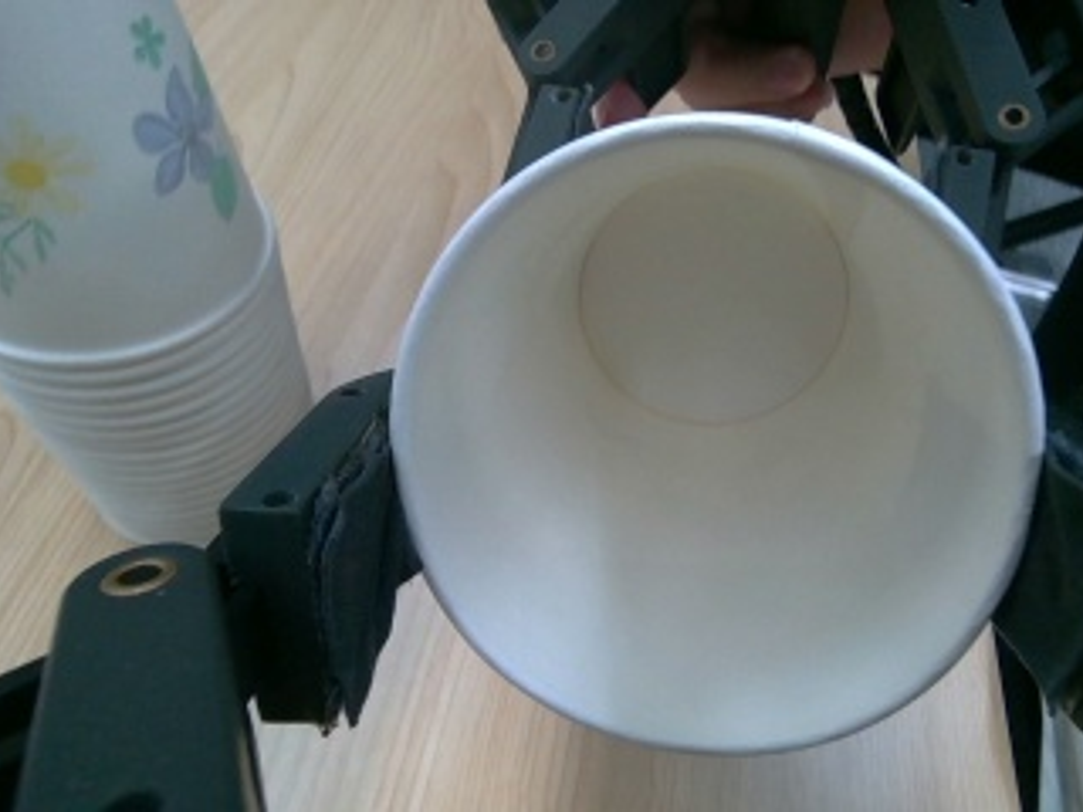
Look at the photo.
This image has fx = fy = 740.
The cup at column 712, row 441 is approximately 0.073 m in width.
